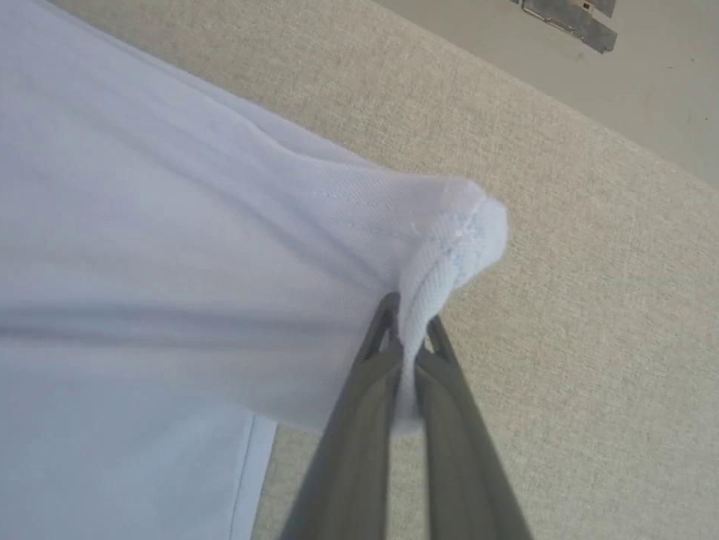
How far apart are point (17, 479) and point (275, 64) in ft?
0.672

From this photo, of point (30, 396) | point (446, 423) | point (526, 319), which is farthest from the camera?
point (526, 319)

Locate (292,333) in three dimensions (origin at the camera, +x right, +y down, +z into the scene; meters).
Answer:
(-0.027, 0.026, 0.154)

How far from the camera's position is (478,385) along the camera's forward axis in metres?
0.178

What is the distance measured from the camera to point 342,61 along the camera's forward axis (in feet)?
0.619

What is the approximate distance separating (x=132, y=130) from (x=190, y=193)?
36mm

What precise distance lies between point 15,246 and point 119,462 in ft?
0.305

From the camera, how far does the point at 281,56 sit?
18.4 cm

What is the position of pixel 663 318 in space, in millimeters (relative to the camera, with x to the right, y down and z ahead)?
(175, 28, 196)

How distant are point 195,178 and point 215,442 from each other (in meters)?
0.109

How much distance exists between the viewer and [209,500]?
0.503 feet

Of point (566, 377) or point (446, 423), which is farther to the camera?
point (566, 377)

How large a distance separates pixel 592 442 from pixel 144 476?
0.211 meters

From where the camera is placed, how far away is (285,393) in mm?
154

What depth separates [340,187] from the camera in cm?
14.8

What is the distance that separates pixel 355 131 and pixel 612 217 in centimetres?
15.3

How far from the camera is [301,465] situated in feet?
0.545

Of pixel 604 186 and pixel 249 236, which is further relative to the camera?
pixel 604 186

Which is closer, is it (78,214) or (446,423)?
(446,423)

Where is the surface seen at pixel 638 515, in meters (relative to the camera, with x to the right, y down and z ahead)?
(0.153, 0.136, 0.186)

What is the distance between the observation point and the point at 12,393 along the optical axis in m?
0.146

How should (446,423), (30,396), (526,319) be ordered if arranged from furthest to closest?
(526,319), (30,396), (446,423)

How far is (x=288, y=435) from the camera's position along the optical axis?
0.540 ft
